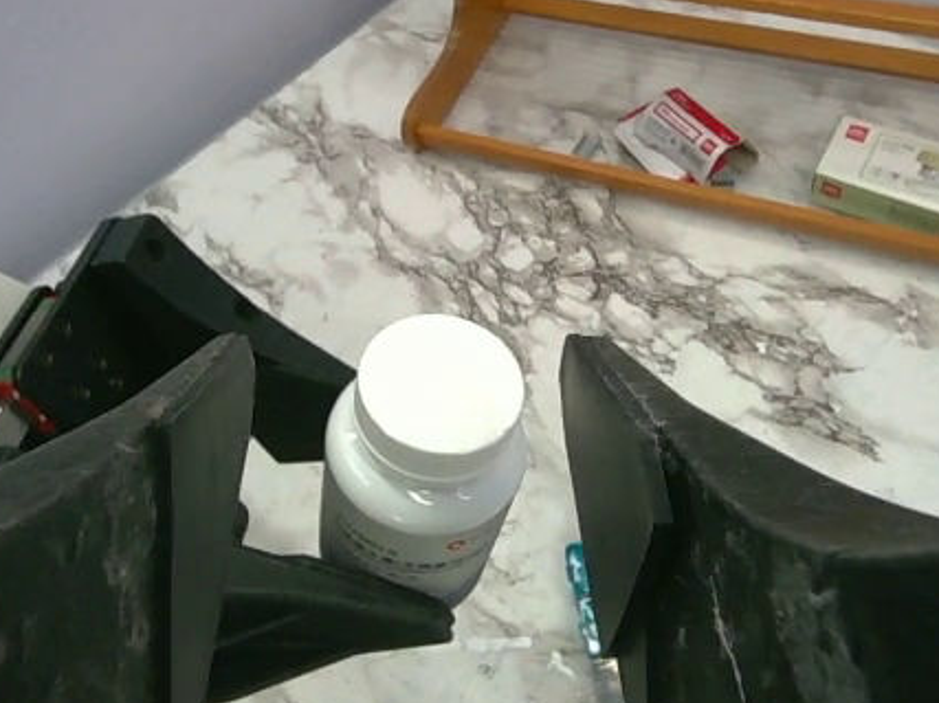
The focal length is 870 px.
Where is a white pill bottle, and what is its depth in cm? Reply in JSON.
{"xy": [425, 433], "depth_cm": 18.9}
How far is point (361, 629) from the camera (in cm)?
22.2
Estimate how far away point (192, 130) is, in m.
0.767
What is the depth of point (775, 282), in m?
0.558
